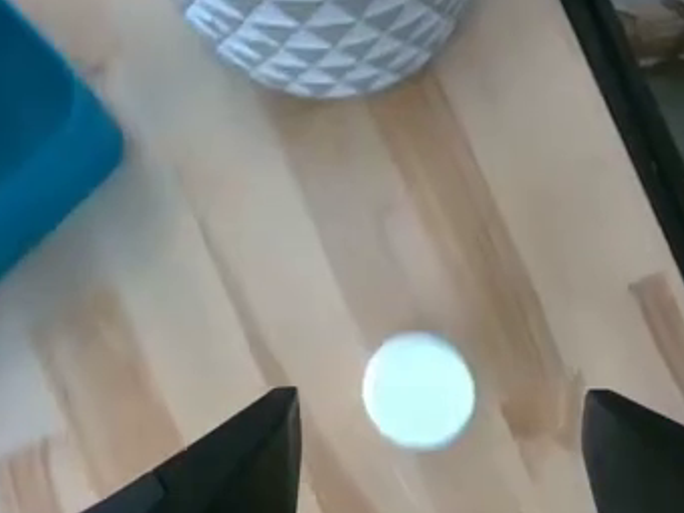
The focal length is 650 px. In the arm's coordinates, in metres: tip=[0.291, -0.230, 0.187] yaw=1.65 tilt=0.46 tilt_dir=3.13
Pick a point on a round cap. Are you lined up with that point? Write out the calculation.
Round cap: pixel (417, 381)
Where the gripper would land: (402, 395)
Gap right in the image ≈ 0.004 m
Gap up in the image ≈ 0.005 m
Image right, in the arm's axes = (cos(yaw), sin(yaw)) = (cos(1.65), sin(1.65)) = (-0.079, 0.997)
Image up, in the arm's axes = (-sin(yaw), cos(yaw)) = (-0.997, -0.079)
Move = gap right · image right + gap up · image up = 0.004 · (-0.079, 0.997) + 0.005 · (-0.997, -0.079) = (-0.005, 0.004) m
Target = tip + move = (0.291, -0.230) + (-0.005, 0.004) = (0.286, -0.226) m
Length of the move = √((-0.005)² + 0.004²) = 0.006 m
Lined up (within 0.02 m)? 0.006 < 0.02, so yes
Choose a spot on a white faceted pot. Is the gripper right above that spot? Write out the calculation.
White faceted pot: pixel (328, 17)
Where the gripper would land: (402, 395)
Gap right in the image ≈ -0.024 m
Gap up in the image ≈ 0.112 m
Image right, in the arm's axes = (cos(yaw), sin(yaw)) = (cos(1.65), sin(1.65)) = (-0.079, 0.997)
Image up, in the arm's axes = (-sin(yaw), cos(yaw)) = (-0.997, -0.079)
Move = gap right · image right + gap up · image up = -0.024 · (-0.079, 0.997) + 0.112 · (-0.997, -0.079) = (-0.110, -0.033) m
Target = tip + move = (0.291, -0.230) + (-0.110, -0.033) = (0.181, -0.263) m
Length of the move = √((-0.110)² + (-0.033)²) = 0.115 m
Lined up (within 0.02 m)? 0.115 ≥ 0.02, so no
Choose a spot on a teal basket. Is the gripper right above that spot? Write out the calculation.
Teal basket: pixel (3, 159)
Where the gripper would land: (402, 395)
Gap right in the image ≈ -0.173 m
Gap up in the image ≈ 0.101 m
Image right, in the arm's axes = (cos(yaw), sin(yaw)) = (cos(1.65), sin(1.65)) = (-0.079, 0.997)
Image up, in the arm's axes = (-sin(yaw), cos(yaw)) = (-0.997, -0.079)
Move = gap right · image right + gap up · image up = -0.173 · (-0.079, 0.997) + 0.101 · (-0.997, -0.079) = (-0.087, -0.180) m
Target = tip + move = (0.291, -0.230) + (-0.087, -0.180) = (0.204, -0.410) m
Length of the move = √((-0.087)² + (-0.180)²) = 0.200 m
Lined up (within 0.02 m)? 0.200 ≥ 0.02, so no
